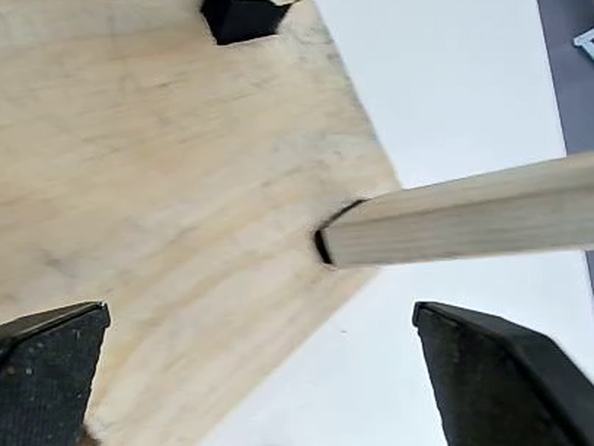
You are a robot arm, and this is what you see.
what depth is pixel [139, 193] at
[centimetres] Maybe 14.0 centimetres.
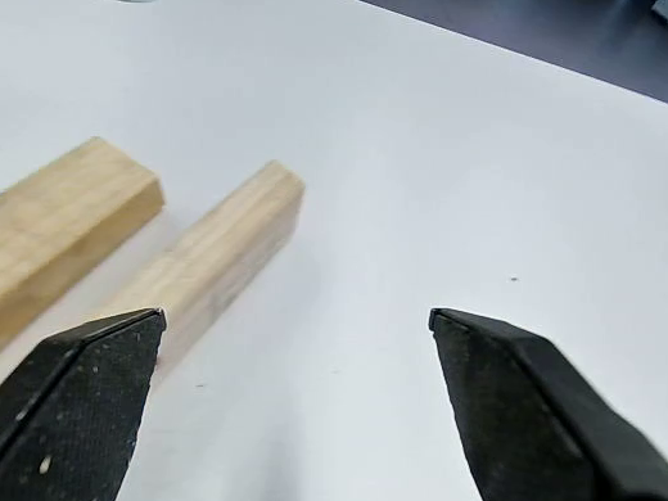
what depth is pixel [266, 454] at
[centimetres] Maybe 12.5 centimetres.
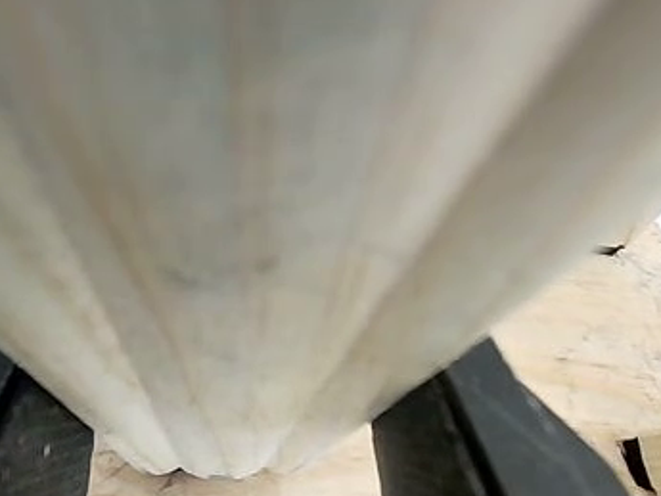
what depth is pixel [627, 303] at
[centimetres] Maybe 21.3 centimetres.
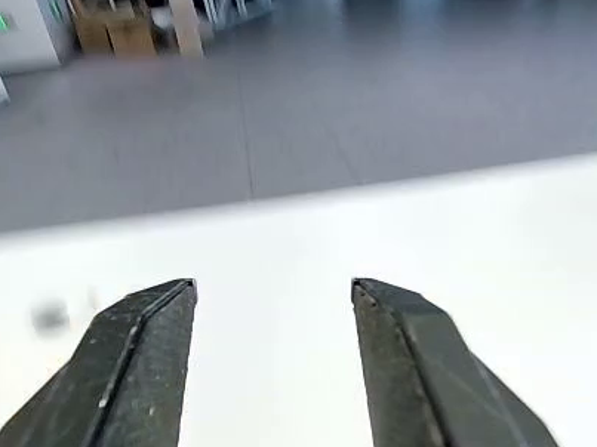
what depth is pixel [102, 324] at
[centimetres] Maybe 7.1 centimetres.
